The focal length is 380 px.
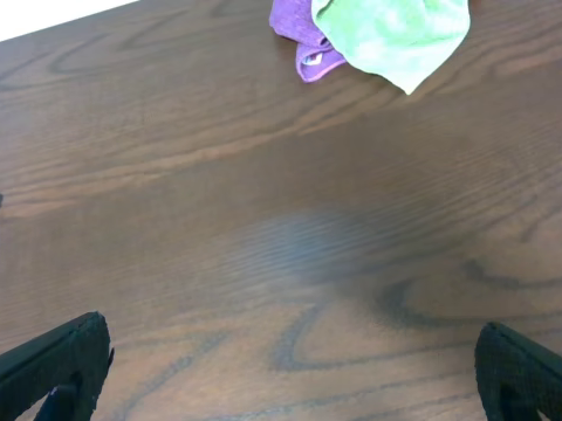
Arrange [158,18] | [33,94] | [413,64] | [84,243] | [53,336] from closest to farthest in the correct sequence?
[53,336] < [84,243] < [413,64] < [33,94] < [158,18]

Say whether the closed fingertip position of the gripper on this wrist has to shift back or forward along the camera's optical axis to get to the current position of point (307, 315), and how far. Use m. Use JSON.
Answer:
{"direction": "forward", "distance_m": 0.217}

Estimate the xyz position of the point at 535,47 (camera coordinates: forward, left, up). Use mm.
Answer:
(410, -283, 181)

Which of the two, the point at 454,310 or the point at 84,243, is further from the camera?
the point at 84,243

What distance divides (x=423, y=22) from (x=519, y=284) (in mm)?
285

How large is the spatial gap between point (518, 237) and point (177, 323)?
0.298m

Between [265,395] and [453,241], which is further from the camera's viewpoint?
[453,241]

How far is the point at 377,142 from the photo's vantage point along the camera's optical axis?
383mm

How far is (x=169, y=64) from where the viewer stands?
49.4cm

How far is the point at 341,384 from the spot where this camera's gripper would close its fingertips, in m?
0.216

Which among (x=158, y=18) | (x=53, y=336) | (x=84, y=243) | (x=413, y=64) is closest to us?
(x=53, y=336)

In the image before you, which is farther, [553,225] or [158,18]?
[158,18]

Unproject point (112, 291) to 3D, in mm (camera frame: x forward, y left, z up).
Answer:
(351, 154, -75)

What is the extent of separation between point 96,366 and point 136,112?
1.384 feet

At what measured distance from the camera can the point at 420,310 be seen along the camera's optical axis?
0.978ft

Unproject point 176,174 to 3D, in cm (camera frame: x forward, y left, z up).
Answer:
(40.5, 11.1, 3.8)

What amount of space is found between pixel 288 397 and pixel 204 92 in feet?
1.131

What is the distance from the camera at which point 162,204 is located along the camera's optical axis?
0.389m

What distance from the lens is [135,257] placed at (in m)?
0.364

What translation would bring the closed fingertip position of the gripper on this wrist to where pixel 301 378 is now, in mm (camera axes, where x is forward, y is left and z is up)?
(195, -14, -94)

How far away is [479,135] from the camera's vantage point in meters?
0.367

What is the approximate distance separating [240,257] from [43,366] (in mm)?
275

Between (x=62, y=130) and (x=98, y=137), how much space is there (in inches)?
2.22

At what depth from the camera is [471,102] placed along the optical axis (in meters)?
0.387

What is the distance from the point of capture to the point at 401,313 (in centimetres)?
30.0

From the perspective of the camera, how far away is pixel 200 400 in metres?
0.294

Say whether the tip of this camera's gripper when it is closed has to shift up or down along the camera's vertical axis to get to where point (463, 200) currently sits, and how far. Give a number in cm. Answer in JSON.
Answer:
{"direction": "up", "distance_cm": 4.3}
